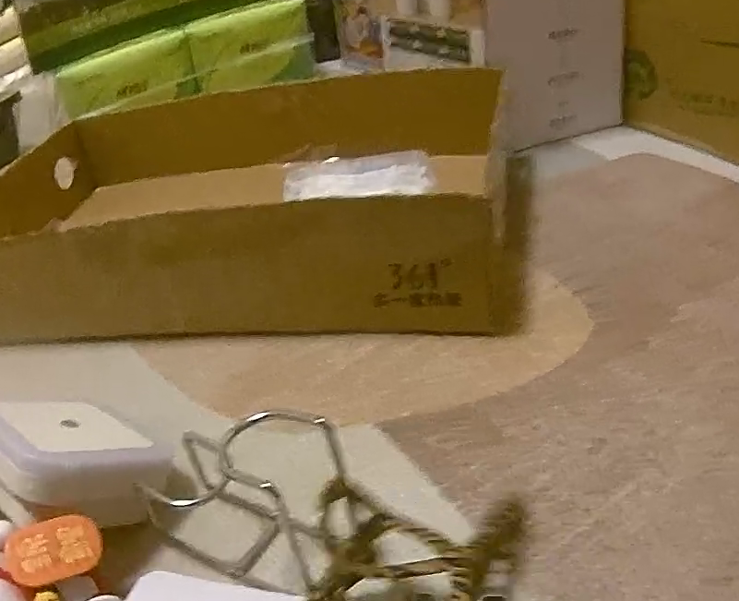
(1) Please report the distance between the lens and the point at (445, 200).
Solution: The camera is 0.26 m from the point at (445, 200).
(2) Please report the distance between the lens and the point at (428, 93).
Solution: The camera is 0.44 m from the point at (428, 93).
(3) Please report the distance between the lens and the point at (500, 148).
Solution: The camera is 0.32 m from the point at (500, 148).
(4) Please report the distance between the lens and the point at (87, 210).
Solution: The camera is 0.49 m from the point at (87, 210).
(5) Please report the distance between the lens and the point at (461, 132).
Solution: The camera is 0.45 m from the point at (461, 132).
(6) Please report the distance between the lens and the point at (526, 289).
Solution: The camera is 0.32 m from the point at (526, 289).
